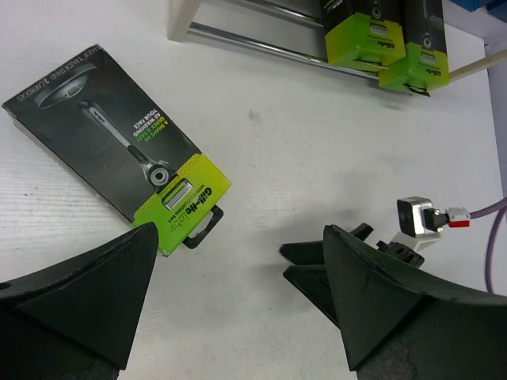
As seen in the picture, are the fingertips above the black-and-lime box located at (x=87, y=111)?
No.
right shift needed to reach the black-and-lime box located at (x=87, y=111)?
No.
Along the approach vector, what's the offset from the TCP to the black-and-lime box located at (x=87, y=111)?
About 14.1 cm.
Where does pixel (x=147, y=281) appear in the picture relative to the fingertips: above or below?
Below.
